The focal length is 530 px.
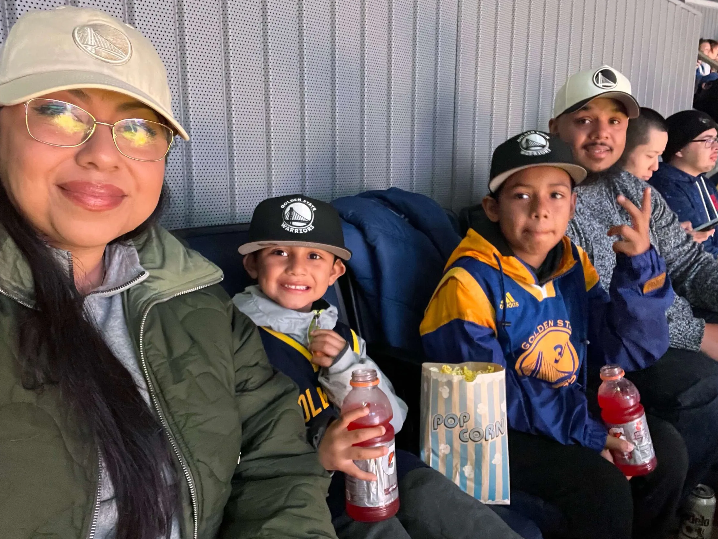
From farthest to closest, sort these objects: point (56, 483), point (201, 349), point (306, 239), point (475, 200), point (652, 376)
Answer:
point (475, 200), point (652, 376), point (306, 239), point (201, 349), point (56, 483)

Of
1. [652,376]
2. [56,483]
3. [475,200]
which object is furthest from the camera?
[475,200]

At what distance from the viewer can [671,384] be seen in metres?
1.92

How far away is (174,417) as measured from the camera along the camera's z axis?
3.21 ft

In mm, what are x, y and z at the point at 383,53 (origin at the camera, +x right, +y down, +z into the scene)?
(115, -1001, 2441)

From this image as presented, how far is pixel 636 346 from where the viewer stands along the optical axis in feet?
5.97

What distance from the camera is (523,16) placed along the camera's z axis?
3.21 m

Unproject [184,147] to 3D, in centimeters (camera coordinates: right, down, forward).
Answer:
(-58, -40, 177)

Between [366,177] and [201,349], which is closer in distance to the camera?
[201,349]

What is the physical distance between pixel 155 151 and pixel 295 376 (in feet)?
2.28

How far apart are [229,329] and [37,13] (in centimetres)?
65

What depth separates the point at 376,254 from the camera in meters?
1.84

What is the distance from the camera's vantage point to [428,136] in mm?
2757

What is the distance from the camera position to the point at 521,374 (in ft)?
5.27

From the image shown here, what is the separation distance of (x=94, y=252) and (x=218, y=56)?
1052 mm

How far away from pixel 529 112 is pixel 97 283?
3052 mm

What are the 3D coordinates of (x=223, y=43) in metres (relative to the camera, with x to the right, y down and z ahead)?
(-0.46, -0.78, 1.83)

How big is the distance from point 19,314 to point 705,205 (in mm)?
3422

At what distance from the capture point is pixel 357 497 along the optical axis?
1173mm

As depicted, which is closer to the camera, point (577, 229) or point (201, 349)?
point (201, 349)

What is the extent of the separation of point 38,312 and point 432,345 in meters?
1.03

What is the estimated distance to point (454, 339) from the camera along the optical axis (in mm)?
1525

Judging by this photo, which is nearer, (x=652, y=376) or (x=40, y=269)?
(x=40, y=269)
